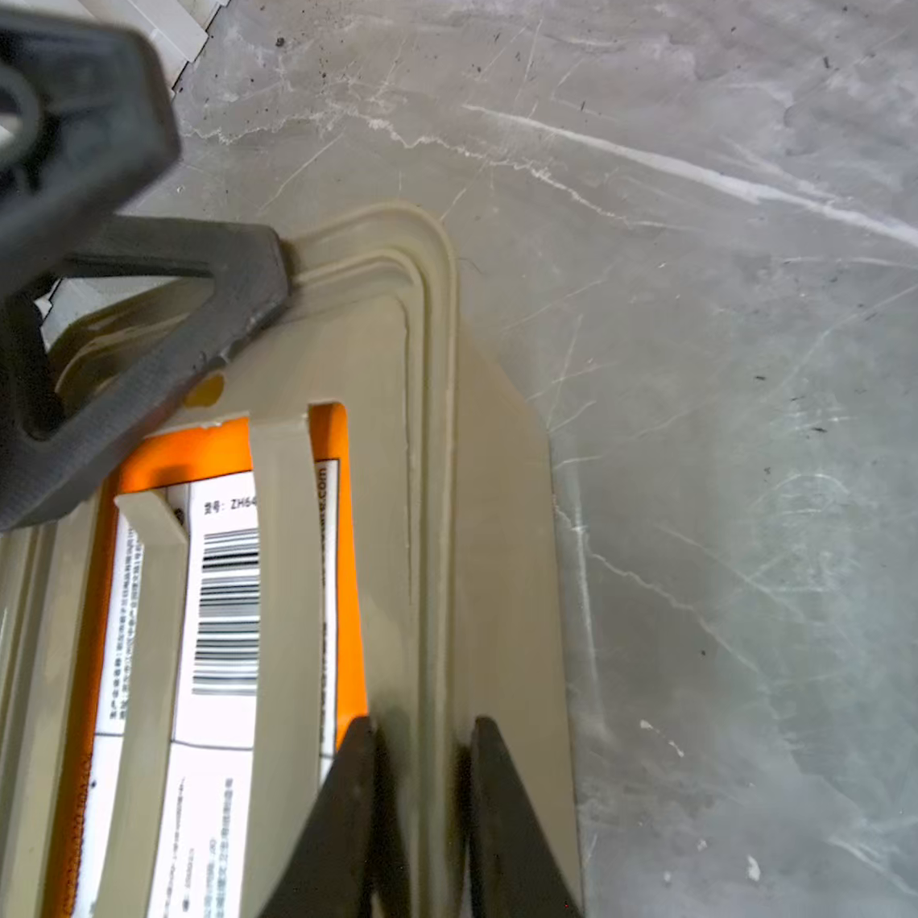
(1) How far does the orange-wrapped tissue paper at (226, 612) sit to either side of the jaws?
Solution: 4.3 cm left
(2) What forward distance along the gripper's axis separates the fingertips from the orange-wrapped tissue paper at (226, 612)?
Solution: about 3.1 cm
